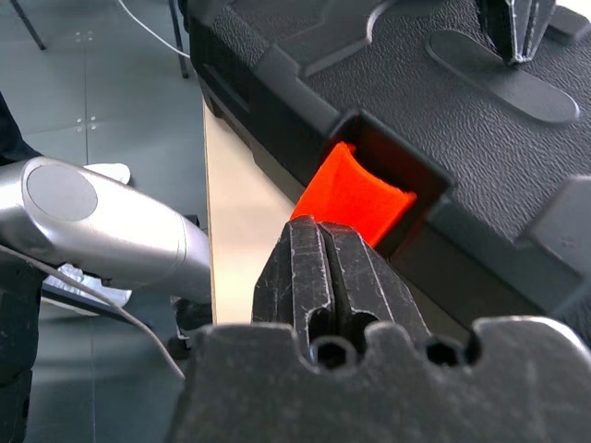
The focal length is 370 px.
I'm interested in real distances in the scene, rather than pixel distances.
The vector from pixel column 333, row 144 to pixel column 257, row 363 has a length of 9.0 centimetres.
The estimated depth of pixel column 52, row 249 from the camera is 29.0 centimetres.
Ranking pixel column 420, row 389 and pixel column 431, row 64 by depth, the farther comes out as pixel column 431, row 64.
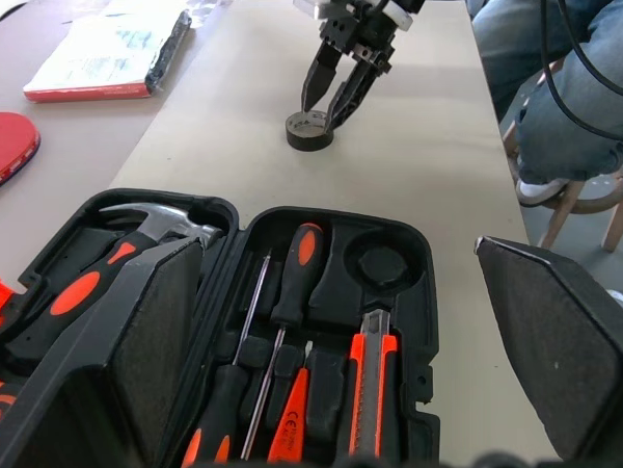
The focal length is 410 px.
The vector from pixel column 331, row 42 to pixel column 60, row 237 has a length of 26.4 centimetres.
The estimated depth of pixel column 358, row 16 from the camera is 30.9 centimetres.
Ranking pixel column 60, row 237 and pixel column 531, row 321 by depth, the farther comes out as pixel column 60, row 237.
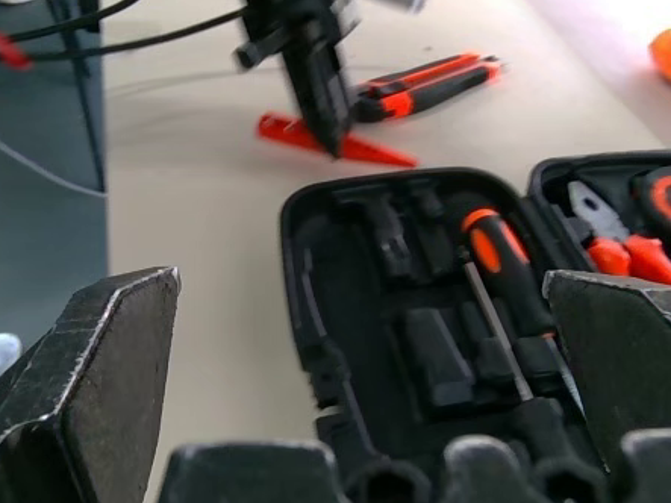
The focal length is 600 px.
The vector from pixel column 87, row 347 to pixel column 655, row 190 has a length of 35.7 centimetres.
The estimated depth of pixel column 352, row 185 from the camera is 32.4 centimetres.
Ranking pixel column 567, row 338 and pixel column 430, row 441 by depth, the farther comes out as pixel column 430, row 441.
